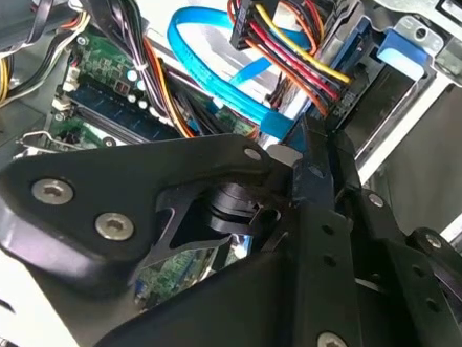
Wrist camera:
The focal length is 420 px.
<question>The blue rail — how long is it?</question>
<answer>approx. 17 millimeters</answer>
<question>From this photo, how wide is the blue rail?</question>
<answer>approx. 11 millimeters</answer>
